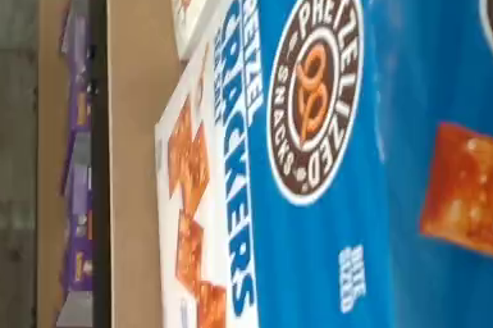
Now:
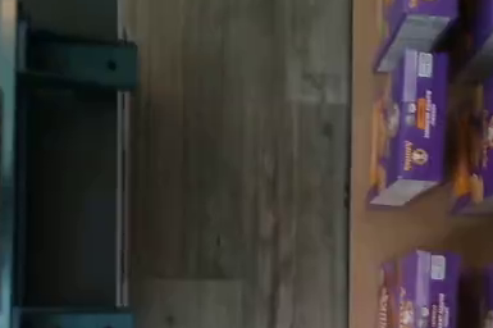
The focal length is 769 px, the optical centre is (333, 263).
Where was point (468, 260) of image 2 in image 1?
out of view
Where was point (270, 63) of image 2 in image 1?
out of view
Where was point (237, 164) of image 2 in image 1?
out of view
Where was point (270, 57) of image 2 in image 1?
out of view
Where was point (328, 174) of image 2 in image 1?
[16, 302]
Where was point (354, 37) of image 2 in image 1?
[39, 162]
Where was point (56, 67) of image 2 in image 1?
out of view
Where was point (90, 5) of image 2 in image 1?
out of view
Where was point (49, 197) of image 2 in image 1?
out of view
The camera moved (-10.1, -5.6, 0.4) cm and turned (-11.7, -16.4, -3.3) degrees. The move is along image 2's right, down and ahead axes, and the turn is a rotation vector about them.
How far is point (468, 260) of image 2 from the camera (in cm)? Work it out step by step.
Match in image 1: out of view, so can't triangulate
Depth by eye ≈ 100.3 cm
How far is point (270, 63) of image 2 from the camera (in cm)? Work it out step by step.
Match in image 1: out of view, so can't triangulate
Depth by eye ≈ 105.9 cm
